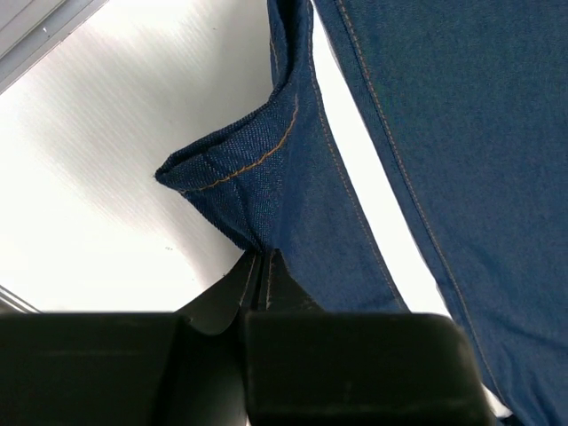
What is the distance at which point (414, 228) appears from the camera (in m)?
0.315

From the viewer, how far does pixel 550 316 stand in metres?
0.397

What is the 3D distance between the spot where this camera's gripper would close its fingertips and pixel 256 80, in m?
0.141

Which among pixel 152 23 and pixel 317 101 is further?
pixel 317 101

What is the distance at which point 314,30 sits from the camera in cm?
22.7

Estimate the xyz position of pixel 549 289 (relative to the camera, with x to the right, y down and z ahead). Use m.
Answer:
(0.298, 0.080, 0.377)

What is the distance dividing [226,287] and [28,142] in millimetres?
224

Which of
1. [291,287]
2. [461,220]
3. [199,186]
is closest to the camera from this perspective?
[291,287]

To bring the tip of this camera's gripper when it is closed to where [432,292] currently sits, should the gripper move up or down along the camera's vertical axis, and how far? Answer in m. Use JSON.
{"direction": "down", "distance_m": 0.062}

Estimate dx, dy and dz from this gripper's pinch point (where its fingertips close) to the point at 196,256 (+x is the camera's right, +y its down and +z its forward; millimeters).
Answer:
(-65, 18, 153)

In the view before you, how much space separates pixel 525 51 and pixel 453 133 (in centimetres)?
7.2

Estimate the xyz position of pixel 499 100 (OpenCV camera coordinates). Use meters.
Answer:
(0.171, -0.089, 0.266)

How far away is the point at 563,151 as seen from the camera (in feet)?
0.969

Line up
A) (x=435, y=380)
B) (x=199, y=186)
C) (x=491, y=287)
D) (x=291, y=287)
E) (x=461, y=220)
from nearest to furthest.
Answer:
(x=435, y=380)
(x=291, y=287)
(x=199, y=186)
(x=461, y=220)
(x=491, y=287)

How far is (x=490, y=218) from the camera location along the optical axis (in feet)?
1.053

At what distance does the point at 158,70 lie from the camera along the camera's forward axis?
0.744ft

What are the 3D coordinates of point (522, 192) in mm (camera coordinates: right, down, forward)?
(221, -22, 311)

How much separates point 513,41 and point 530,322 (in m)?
0.313

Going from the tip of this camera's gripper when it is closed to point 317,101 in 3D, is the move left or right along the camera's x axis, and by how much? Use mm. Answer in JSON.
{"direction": "right", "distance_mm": 34}

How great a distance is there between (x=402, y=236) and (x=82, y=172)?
0.270 metres

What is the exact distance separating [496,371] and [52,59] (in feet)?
1.831

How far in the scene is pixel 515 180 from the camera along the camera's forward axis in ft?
0.997

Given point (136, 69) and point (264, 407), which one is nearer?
point (264, 407)

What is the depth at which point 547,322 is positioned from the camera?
1.314 feet

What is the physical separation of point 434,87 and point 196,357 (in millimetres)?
269

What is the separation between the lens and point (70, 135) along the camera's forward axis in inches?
9.45

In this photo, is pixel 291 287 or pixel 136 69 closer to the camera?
pixel 291 287
